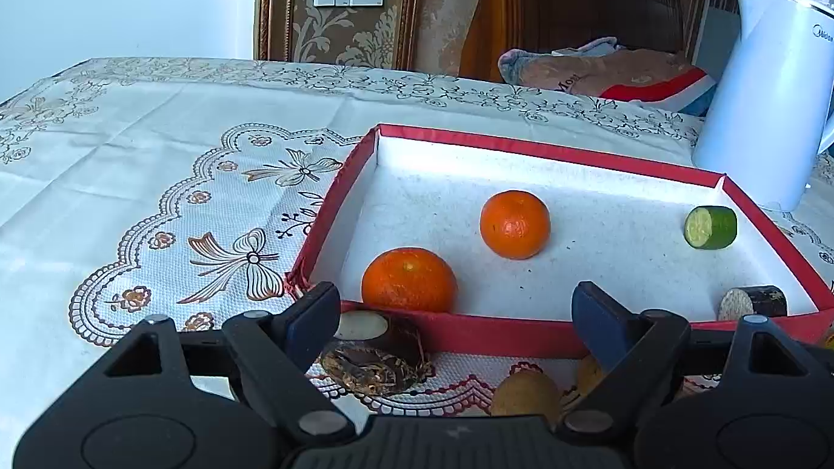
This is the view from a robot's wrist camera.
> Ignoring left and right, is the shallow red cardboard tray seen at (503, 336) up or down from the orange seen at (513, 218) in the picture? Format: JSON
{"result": "down"}
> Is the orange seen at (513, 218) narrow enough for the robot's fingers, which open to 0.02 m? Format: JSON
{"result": false}
